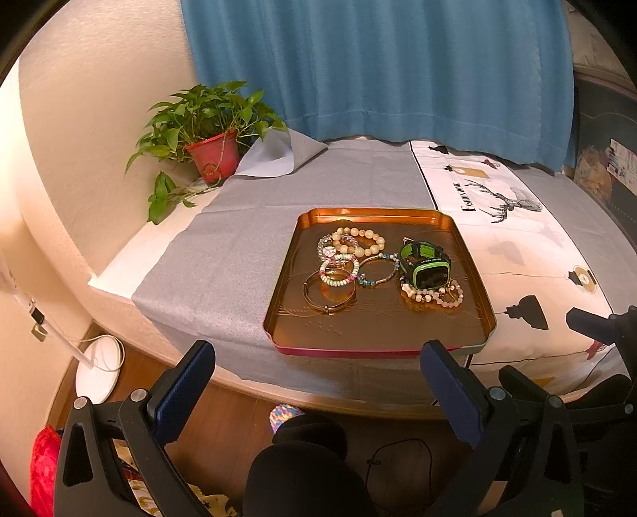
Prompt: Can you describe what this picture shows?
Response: A tray holding several bracelets and a green and black watch sits on a grey cloth, with a potted plant and a curtain behind it and dark gripper arms in the foreground.

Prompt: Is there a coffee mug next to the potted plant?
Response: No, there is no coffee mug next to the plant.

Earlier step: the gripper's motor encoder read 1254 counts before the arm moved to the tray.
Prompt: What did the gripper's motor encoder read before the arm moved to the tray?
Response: 1254 counts

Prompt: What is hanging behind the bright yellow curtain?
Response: The curtain is blue, and what's behind it can't be seen.

Prompt: What's the camera depth reading for the grey cloth at (x=223, y=247)? Use cm. Number only.
Response: 40.1

